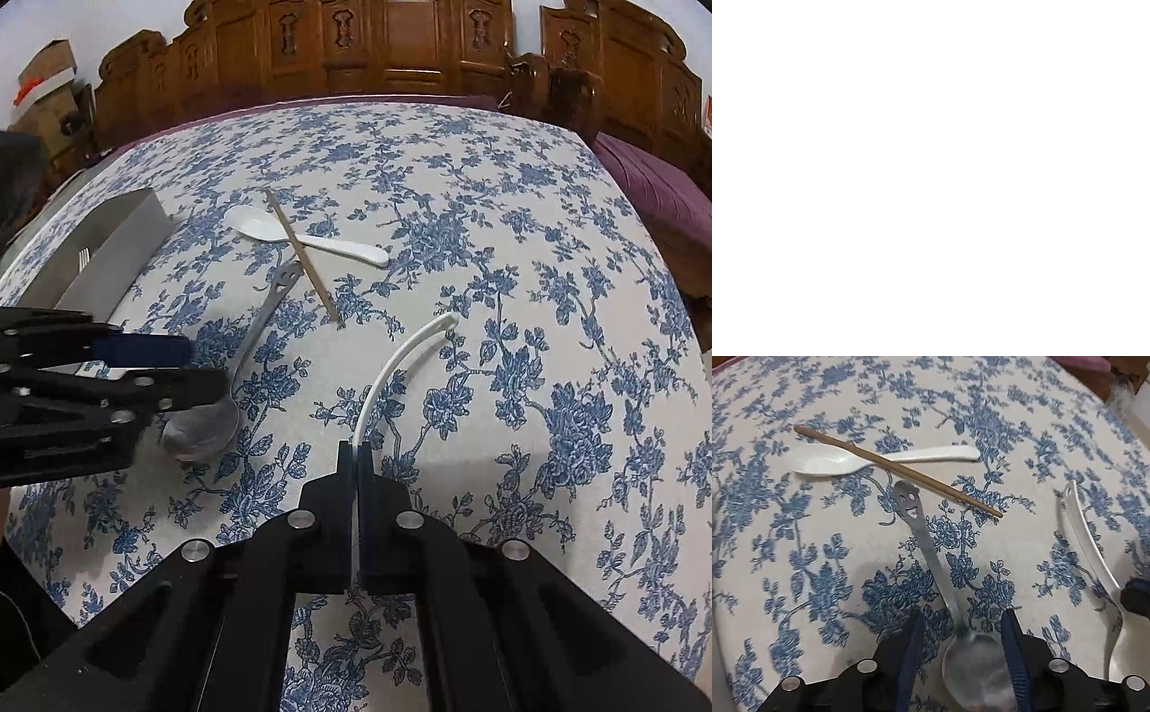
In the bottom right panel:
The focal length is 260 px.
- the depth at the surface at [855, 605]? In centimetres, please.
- The depth is 14.7 cm.
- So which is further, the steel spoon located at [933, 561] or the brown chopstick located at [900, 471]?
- The brown chopstick is farther.
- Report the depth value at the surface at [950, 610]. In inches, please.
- 5.9 in from the camera.
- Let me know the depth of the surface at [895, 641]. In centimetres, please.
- 9.3 cm or so.
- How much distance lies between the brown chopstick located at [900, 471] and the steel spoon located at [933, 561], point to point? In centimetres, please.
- Best guess: 7.3 cm.
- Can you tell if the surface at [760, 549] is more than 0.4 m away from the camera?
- no
